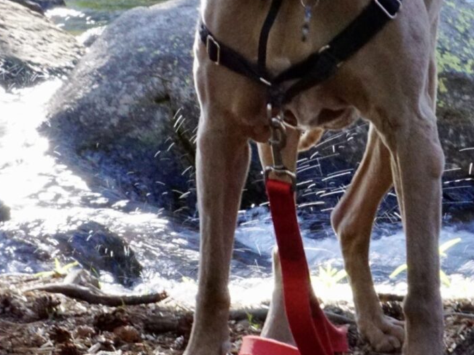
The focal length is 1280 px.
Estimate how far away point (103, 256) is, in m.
5.63
